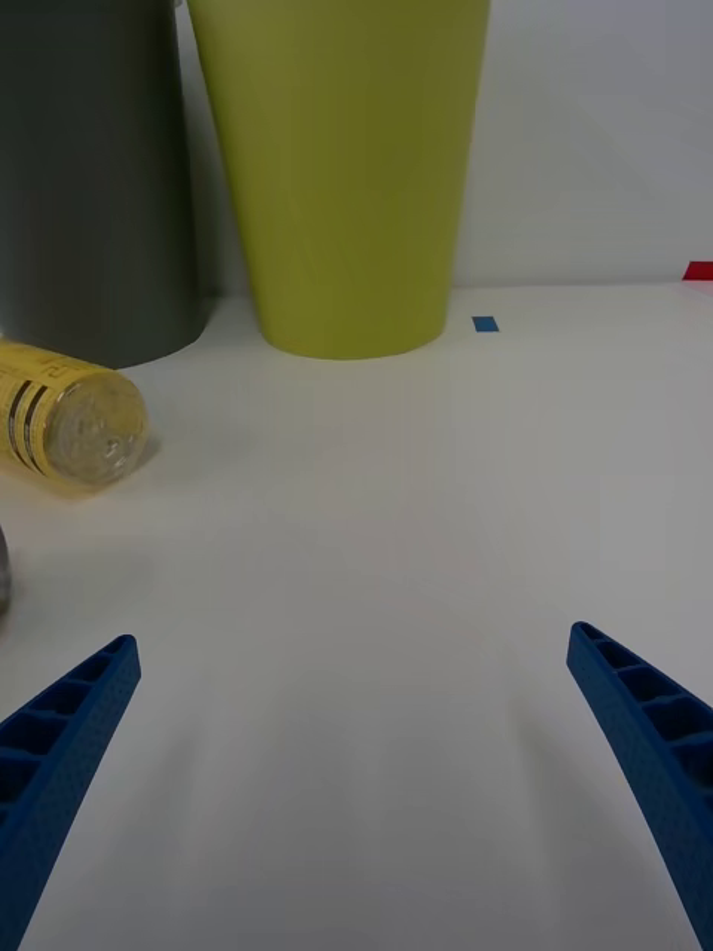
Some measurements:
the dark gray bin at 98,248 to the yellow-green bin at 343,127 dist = 18 cm.
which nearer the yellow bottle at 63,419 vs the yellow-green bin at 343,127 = The yellow bottle.
